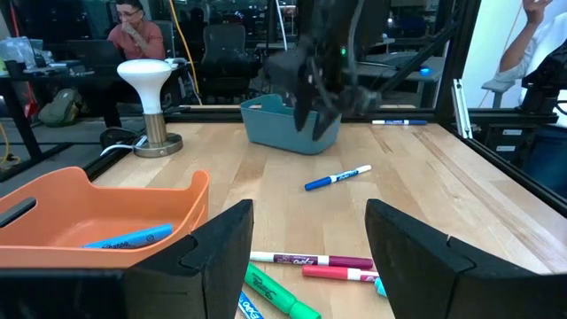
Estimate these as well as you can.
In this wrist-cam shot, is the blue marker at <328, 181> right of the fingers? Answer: yes
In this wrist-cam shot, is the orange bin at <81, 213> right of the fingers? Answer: no
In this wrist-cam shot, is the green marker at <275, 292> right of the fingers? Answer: no
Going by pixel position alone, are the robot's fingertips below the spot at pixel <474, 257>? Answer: no
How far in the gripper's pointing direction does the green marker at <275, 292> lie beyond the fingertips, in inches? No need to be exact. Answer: 4
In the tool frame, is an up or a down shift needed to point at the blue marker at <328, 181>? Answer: down
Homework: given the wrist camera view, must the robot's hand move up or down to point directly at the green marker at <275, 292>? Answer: down
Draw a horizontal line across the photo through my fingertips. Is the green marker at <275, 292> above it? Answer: no
